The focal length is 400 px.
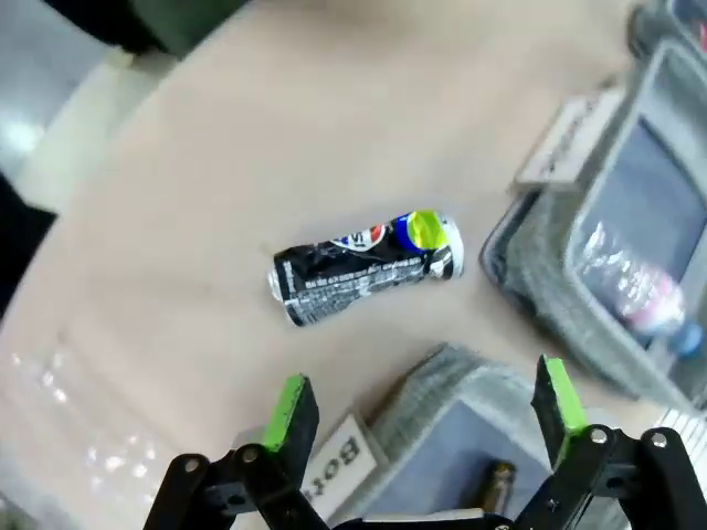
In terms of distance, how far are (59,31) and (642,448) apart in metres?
2.151

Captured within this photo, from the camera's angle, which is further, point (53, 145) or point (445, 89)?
point (53, 145)

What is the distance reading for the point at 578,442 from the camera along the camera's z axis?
0.294ft

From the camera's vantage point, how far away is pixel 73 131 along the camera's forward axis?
3.950ft

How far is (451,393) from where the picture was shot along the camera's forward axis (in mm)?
234

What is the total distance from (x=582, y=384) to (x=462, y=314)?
0.140m

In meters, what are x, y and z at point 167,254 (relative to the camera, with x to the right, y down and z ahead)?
(-0.160, -0.014, 0.319)

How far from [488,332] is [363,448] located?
0.142 metres

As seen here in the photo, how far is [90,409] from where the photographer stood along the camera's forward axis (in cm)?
30.7

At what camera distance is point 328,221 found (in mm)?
325

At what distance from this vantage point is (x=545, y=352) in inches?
12.61

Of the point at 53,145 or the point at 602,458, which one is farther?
the point at 53,145

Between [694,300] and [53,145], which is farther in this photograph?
[53,145]

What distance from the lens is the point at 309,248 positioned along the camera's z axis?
0.278 meters

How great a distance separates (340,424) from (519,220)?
8.96 inches

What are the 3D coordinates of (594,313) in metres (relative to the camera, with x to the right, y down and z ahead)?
(0.146, 0.026, 0.212)

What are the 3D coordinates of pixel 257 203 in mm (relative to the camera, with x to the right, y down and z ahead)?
(-80, -56, 324)

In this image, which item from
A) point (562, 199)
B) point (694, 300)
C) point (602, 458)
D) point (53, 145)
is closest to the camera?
point (602, 458)

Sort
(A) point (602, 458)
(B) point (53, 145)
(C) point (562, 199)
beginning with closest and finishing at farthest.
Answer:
(A) point (602, 458) < (C) point (562, 199) < (B) point (53, 145)

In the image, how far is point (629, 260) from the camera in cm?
31.5

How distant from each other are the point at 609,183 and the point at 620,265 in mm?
79

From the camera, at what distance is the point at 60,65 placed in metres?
1.216

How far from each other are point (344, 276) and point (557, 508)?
0.212 meters
